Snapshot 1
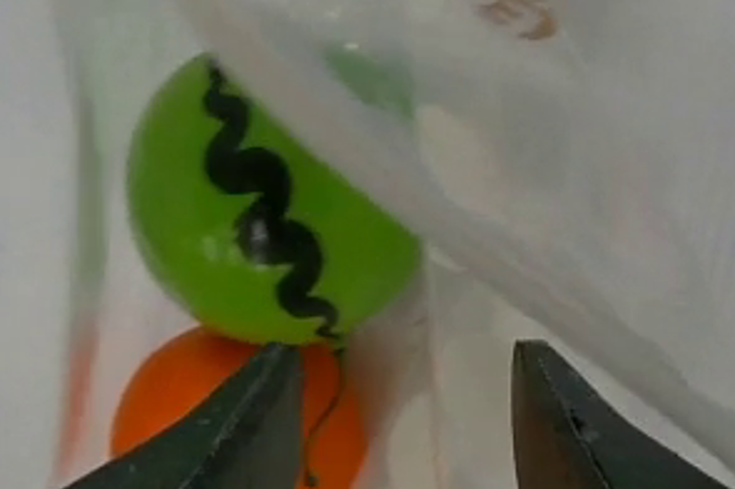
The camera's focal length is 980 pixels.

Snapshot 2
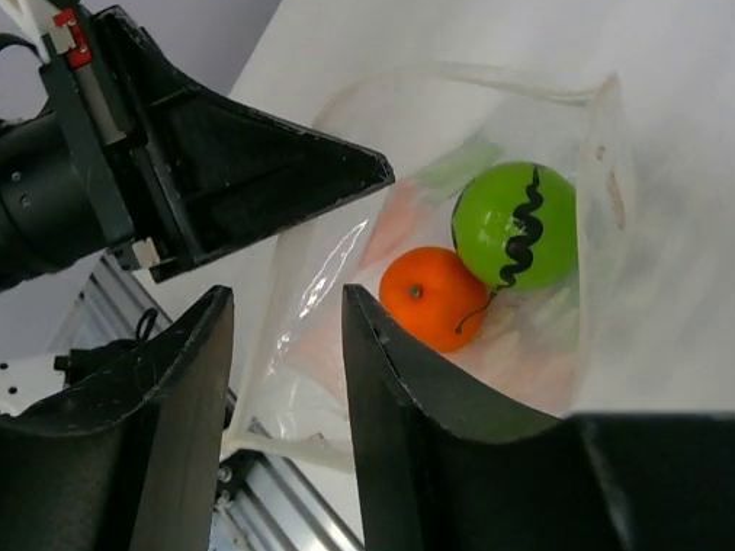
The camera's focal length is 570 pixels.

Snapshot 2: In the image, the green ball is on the right.
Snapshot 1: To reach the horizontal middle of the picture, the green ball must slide right.
